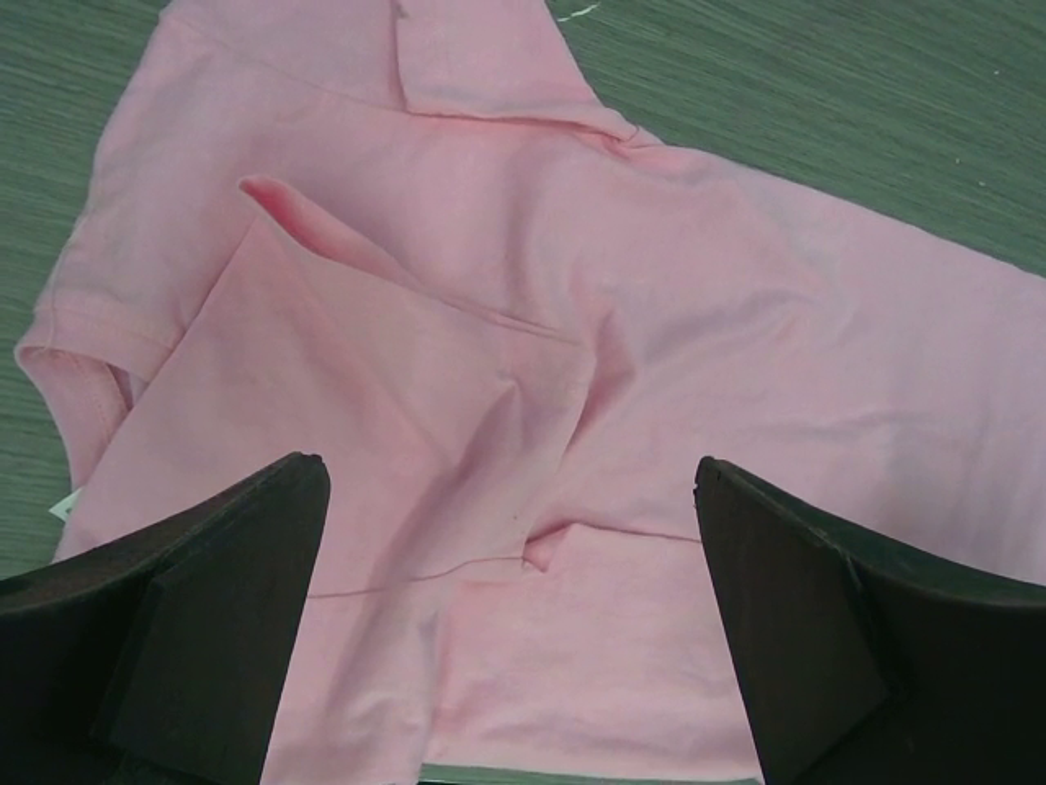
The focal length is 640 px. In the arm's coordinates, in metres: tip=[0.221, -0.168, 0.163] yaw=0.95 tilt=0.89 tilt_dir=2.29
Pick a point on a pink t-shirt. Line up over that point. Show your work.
Pink t-shirt: pixel (376, 244)
Where the gripper would land: (426, 429)
Offset right in the image ≈ -0.022 m
Offset up in the image ≈ 0.082 m
Image right, in the arm's axes = (cos(yaw), sin(yaw)) = (cos(0.95), sin(0.95)) = (0.582, 0.813)
Image up, in the arm's axes = (-sin(yaw), cos(yaw)) = (-0.813, 0.582)
Move = offset right × image right + offset up × image up = -0.022 × (0.582, 0.813) + 0.082 × (-0.813, 0.582) = (-0.079, 0.030) m
Goal = tip + move = (0.221, -0.168) + (-0.079, 0.030) = (0.142, -0.138) m
Distance to move = √((-0.079)² + 0.030²) = 0.085 m
Lined up already (within 0.02 m)? 0.085 ≥ 0.02, so no
